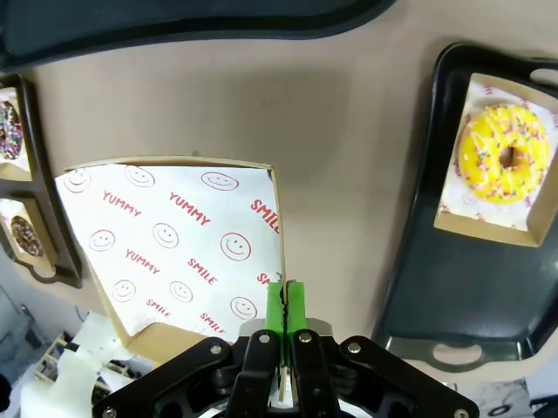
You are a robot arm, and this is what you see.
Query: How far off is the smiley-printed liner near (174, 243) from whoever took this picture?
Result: About 16.4 centimetres
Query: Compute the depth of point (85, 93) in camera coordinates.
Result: About 31.2 centimetres
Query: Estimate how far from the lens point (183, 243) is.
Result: About 16.2 centimetres
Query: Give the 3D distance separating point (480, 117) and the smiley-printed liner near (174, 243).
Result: About 24.1 centimetres
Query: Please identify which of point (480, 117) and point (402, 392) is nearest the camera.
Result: Point (402, 392)
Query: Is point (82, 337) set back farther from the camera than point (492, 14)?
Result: Yes
